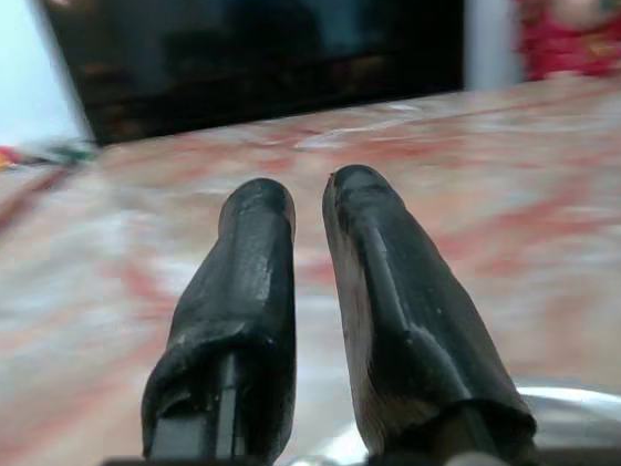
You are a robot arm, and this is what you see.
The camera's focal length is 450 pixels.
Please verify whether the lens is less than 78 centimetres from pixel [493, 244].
yes

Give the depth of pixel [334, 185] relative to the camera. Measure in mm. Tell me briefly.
Seen from the camera, pixel [334, 185] lies at a depth of 97 millimetres.

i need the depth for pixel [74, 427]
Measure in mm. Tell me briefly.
The camera sees pixel [74, 427] at a depth of 254 millimetres.

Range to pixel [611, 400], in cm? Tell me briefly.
Seen from the camera, pixel [611, 400] lies at a depth of 20.6 centimetres.

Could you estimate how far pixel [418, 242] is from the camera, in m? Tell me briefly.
Pixel [418, 242] sits 0.074 metres from the camera.

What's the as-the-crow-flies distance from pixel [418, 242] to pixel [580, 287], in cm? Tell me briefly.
Measured point to point, pixel [418, 242] and pixel [580, 287] are 28.7 centimetres apart.

